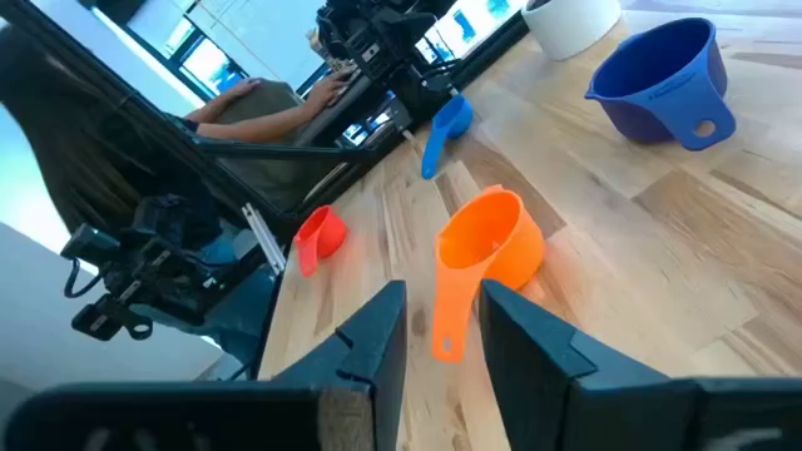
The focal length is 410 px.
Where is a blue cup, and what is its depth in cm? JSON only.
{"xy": [649, 108], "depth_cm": 26.5}
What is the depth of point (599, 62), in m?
0.454
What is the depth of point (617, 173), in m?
0.323
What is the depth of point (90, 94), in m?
0.696
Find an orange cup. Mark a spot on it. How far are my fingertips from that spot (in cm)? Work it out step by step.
Where the fingertips would meet: pixel (448, 295), depth: about 10.9 cm
Orange cup: pixel (321, 233), depth: about 58.7 cm
Forward = object depth - fingertip depth = 58.7 - 10.9 = 47.8 cm
Right of the fingertips: about -13.7 cm
Down from the fingertips: about -0.9 cm
Total distance = sqrt(forward^2 + right^2 + down^2) = sqrt(47.8^2 + (-13.7)^2 + (-0.9)^2) = 49.7 cm
